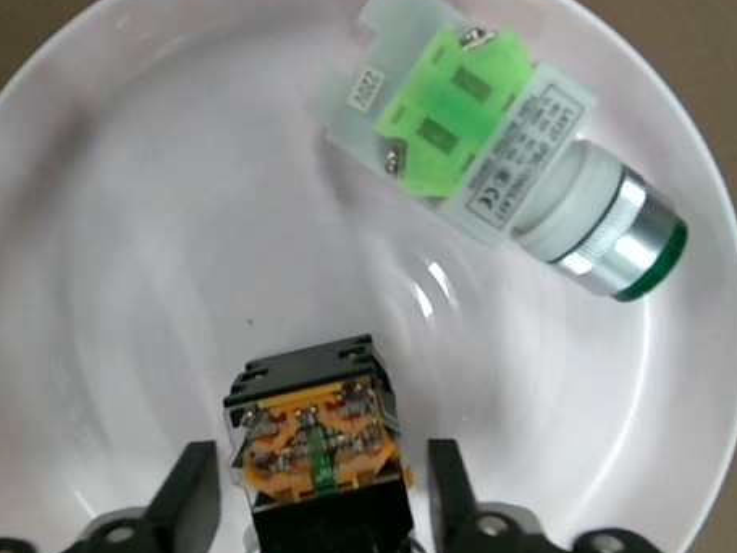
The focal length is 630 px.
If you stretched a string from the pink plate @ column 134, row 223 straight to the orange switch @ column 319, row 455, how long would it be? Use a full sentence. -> The distance from the pink plate @ column 134, row 223 to the orange switch @ column 319, row 455 is 2.7 inches.
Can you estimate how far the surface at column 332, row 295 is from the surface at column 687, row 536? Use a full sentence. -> The vector from the surface at column 687, row 536 to the surface at column 332, row 295 has a length of 3.9 inches.
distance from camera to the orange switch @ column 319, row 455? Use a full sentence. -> The estimated depth of the orange switch @ column 319, row 455 from the camera is 5.3 inches.
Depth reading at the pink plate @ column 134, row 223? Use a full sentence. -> The pink plate @ column 134, row 223 is at a depth of 5.8 inches.
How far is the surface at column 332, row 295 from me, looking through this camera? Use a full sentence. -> The estimated depth of the surface at column 332, row 295 from the camera is 6.1 inches.
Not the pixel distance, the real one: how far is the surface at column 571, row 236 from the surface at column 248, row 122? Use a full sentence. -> A string stretched from the surface at column 571, row 236 to the surface at column 248, row 122 would measure 3.0 inches.
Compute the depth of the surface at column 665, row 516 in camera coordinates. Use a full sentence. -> The distance between the lens and the surface at column 665, row 516 is 6.1 inches.
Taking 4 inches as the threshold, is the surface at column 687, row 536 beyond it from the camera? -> Yep.
